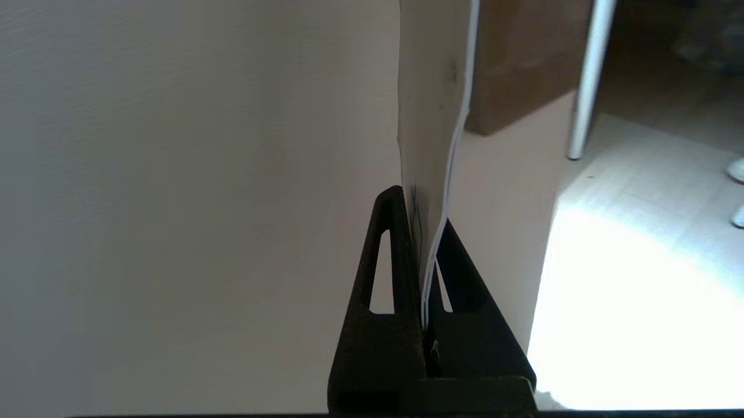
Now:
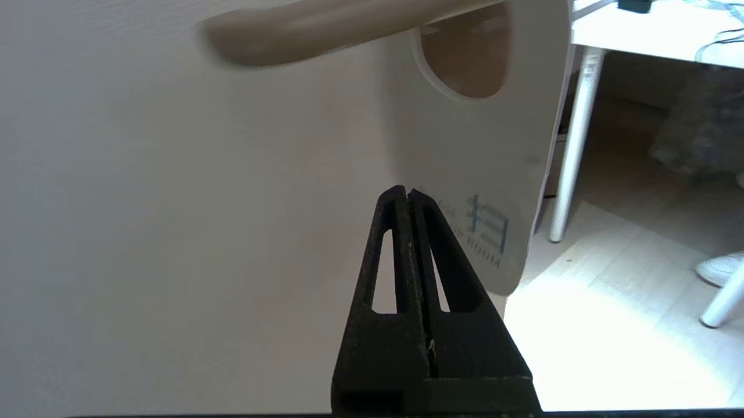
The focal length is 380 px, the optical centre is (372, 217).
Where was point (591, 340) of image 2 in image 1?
[618, 254]
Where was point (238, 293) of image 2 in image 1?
[277, 252]
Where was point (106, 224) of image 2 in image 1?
[115, 191]
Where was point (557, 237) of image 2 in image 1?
[577, 153]
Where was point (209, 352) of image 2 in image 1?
[254, 316]
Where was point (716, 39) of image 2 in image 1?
out of view
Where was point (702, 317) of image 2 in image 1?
[733, 218]
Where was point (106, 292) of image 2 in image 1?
[132, 269]
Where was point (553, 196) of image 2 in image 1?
[570, 111]
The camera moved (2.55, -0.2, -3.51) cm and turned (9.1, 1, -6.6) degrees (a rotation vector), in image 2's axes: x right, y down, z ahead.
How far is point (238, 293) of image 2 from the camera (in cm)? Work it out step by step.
Same point in image 1: (277, 252)
Lens distortion: small
Without the rotation = (277, 252) rotated by (-9.1, -1, 6.6) degrees = (260, 302)
Disparity in x = 260 - 238 = 22 px
Pixels from centre = 260 - 372 = -112 px
Depth = (focal length * move right - pixels from centre * move ahead) / disparity = (380 * 2.55 - (-112) * (-3.51)) / 22 = (969 - 393.12) / 22 = 575.88 / 22 = 26.2 cm
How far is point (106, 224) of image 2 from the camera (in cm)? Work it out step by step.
Same point in image 1: (115, 191)
Lens distortion: small
Without the rotation = (115, 191) rotated by (-9.1, -1, 6.6) degrees = (108, 221)
Disparity in y = 221 - 224 = -3 px, too small to triangulate
Depth ~ 19.7 cm
